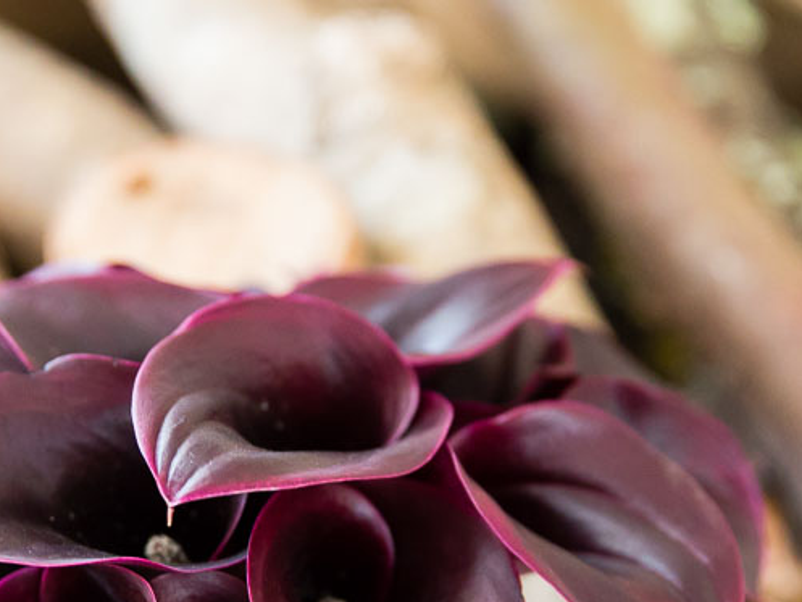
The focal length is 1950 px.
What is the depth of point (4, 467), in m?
0.38
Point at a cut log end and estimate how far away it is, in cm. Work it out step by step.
Pixel: (207, 218)
Edge pixels: (58, 209), (355, 225)
Size in the image = √((355 − 58)² + (225 − 209)²) = 297 px
Physical size ≈ 9.0 cm
Depth = focal length × physical size ÷ size in the image = 1950 × 9.0 ÷ 297 = 59.1 cm
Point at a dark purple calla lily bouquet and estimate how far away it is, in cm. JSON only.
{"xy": [244, 544], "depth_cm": 38.9}
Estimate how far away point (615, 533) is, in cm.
39.2
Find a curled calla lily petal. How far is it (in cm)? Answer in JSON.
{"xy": [42, 475], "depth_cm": 38.3}
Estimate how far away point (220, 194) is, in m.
0.60
